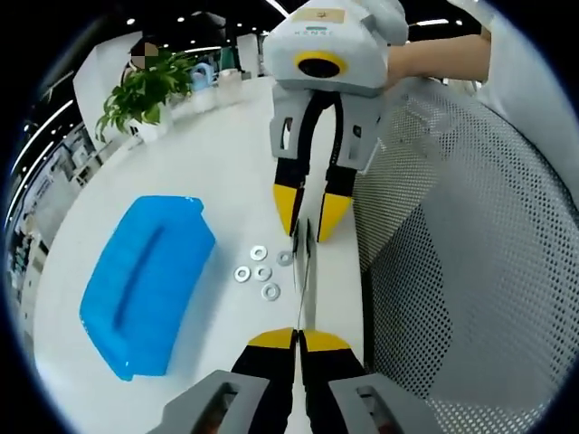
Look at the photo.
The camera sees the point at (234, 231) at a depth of 20.0 centimetres.
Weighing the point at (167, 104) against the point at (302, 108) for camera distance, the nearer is the point at (302, 108).
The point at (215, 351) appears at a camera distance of 12.8 centimetres.
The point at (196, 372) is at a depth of 11.5 centimetres.
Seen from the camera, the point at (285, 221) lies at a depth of 17.6 centimetres.
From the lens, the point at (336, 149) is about 13.6 centimetres away.
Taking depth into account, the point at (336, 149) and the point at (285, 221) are 7.9 centimetres apart.
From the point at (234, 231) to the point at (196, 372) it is 15.0 centimetres.
